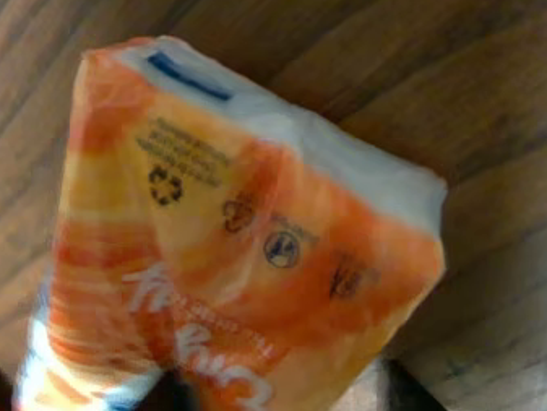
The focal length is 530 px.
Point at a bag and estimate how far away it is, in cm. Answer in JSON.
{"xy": [247, 270], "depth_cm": 7.3}
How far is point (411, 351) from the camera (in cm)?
9.3
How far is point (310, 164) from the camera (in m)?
0.071
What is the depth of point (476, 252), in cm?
8.3
